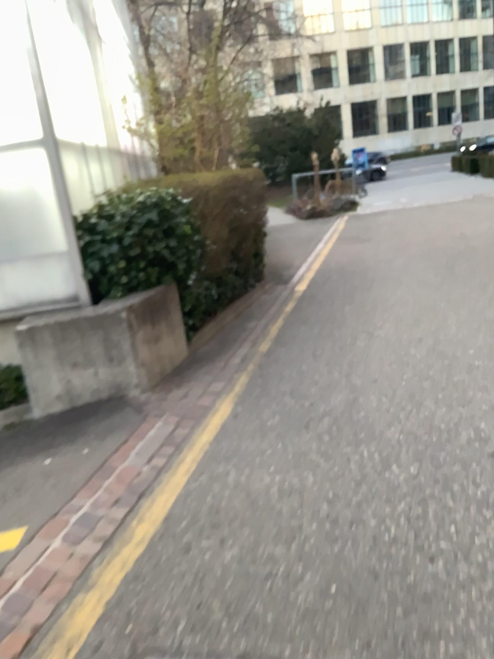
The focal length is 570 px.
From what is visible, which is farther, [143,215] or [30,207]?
[143,215]

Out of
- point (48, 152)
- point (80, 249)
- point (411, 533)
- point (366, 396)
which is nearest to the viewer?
point (411, 533)

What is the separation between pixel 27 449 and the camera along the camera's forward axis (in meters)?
3.46

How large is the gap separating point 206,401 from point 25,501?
1.40 m

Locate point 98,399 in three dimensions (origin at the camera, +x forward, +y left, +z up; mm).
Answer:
(4115, 1075, -506)

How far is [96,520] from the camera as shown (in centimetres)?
259

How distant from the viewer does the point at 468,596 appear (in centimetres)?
184

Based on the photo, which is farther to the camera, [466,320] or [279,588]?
[466,320]

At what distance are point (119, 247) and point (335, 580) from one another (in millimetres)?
2876

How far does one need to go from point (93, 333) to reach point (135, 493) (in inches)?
57.3

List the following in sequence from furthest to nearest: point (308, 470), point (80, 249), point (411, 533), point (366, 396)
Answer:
point (80, 249) → point (366, 396) → point (308, 470) → point (411, 533)

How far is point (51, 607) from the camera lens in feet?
6.76

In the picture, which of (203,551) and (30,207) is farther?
(30,207)

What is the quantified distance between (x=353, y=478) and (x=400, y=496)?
0.26m

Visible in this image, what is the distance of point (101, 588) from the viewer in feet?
6.96

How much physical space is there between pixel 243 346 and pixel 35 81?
256 cm

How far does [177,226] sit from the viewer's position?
15.1ft

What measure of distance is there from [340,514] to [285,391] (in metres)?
1.53

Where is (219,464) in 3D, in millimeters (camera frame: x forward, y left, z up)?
(2966, 144, -707)

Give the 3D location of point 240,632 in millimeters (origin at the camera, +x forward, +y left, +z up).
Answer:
(1809, 21, -963)

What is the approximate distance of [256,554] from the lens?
2197mm

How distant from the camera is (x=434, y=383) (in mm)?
3577

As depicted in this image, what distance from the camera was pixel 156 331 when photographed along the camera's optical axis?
4.36 m
